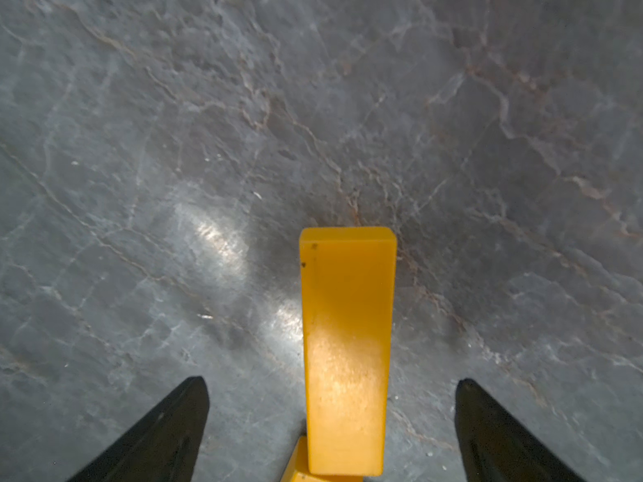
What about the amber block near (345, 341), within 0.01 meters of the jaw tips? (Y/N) N
